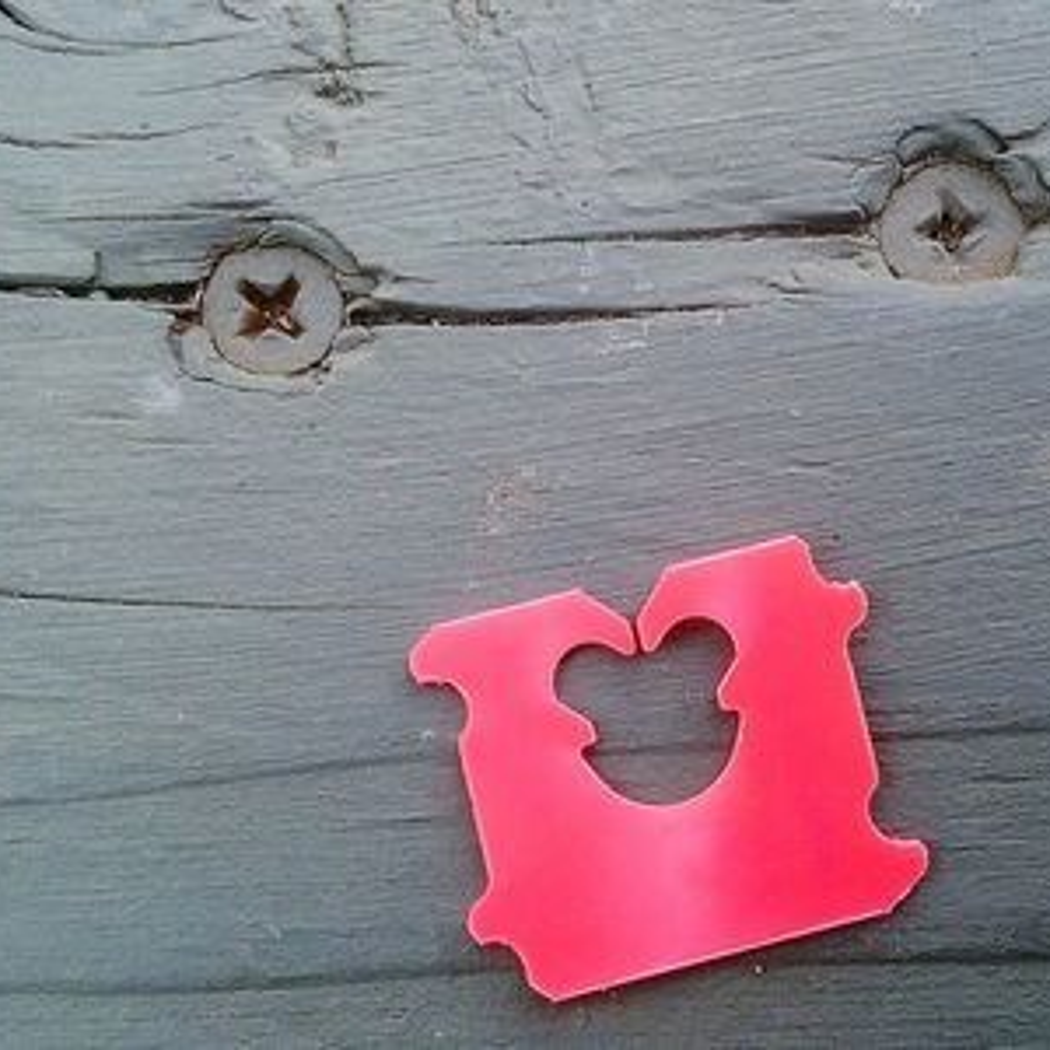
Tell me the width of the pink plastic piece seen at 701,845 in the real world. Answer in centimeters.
The pink plastic piece seen at 701,845: about 2.2 centimeters.
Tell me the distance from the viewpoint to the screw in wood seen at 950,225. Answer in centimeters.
Depth: 22.4 centimeters.
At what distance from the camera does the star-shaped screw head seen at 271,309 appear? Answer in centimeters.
Close to 22.1 centimeters.
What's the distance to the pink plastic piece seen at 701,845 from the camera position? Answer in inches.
Around 8.5 inches.
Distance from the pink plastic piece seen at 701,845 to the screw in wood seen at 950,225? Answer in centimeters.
Approximately 3.8 centimeters.
